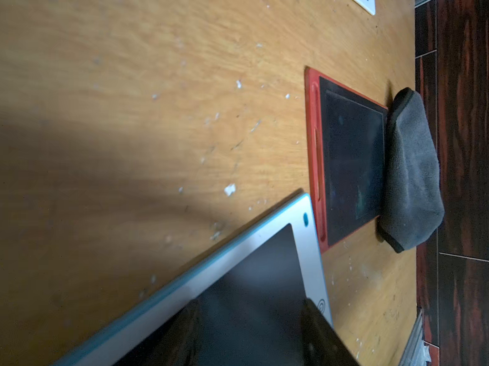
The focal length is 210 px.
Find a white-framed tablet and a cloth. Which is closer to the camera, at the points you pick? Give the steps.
White-framed tablet: at (268, 237), depth ≈ 12.9 cm
Cloth: at (412, 210), depth ≈ 28.9 cm
Depths: 12.9 < 28.9
Closer: white-framed tablet
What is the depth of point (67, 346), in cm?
6.8
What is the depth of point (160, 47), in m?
0.088
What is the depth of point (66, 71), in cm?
6.8
